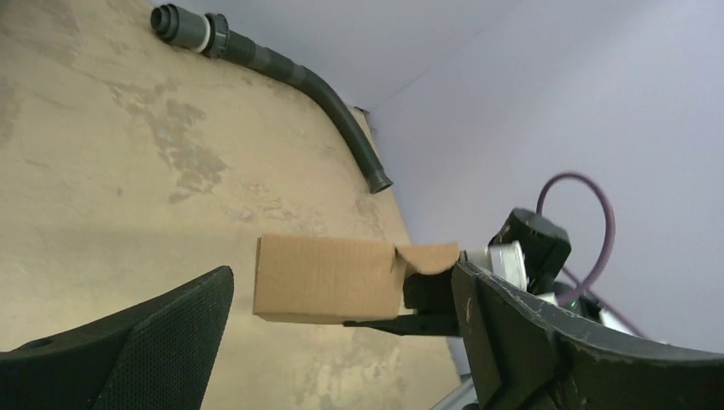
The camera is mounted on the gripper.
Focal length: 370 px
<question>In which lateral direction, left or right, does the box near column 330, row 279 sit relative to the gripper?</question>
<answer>Left</answer>
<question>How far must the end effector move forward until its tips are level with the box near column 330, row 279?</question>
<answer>0.044 metres</answer>
